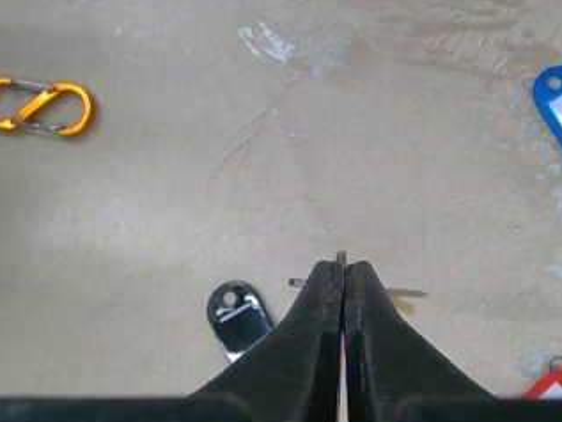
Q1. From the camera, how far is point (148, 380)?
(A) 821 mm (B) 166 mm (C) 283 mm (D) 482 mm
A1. C

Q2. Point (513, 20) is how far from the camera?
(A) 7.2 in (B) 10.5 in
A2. B

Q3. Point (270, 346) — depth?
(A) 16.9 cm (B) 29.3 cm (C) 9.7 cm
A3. C

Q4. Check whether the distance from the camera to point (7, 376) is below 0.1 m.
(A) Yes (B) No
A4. B

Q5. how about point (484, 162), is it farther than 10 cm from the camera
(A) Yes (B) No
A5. A

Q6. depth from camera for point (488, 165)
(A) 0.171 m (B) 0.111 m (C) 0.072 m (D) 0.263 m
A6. D

